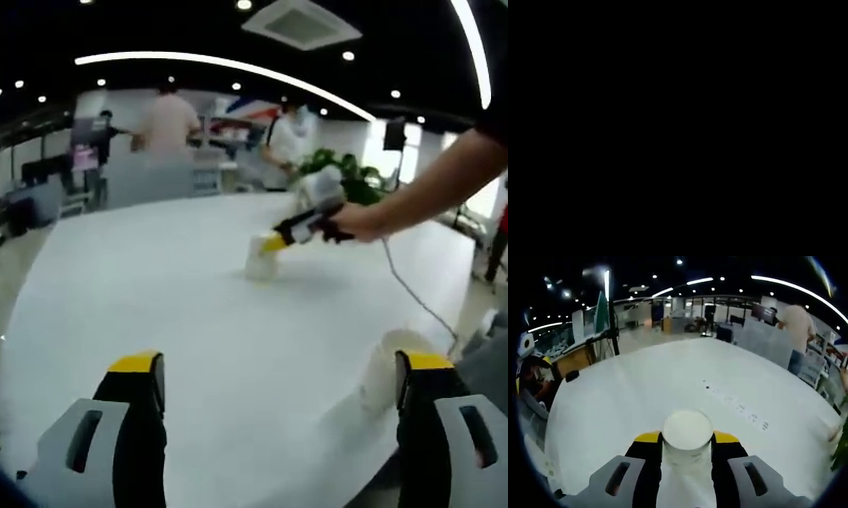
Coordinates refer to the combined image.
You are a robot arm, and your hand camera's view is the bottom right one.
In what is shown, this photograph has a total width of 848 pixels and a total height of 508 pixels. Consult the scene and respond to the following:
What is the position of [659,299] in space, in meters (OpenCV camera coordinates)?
(-1.344, -4.519, 4.591)

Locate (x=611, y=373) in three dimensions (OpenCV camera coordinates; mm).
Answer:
(-304, -45, 387)

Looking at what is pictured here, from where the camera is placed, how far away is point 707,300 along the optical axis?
463.4 cm

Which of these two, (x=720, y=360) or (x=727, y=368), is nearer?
(x=727, y=368)

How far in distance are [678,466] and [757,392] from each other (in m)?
0.324

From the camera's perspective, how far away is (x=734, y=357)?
563 millimetres

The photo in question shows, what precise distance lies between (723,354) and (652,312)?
19.399ft

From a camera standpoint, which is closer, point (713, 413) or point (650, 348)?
point (713, 413)

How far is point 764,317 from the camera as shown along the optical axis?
68.11 inches

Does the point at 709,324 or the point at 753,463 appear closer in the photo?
the point at 753,463

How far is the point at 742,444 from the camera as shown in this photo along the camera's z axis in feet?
0.583

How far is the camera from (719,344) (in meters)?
0.772

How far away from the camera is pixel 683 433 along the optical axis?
96mm

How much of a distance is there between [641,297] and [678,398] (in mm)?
6565

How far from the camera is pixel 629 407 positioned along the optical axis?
252mm

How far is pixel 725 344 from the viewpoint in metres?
0.781

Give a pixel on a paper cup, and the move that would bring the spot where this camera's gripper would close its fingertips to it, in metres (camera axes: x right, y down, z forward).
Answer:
(688,437), offset (-0.008, -0.006, -0.034)

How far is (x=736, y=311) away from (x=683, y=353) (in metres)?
5.601
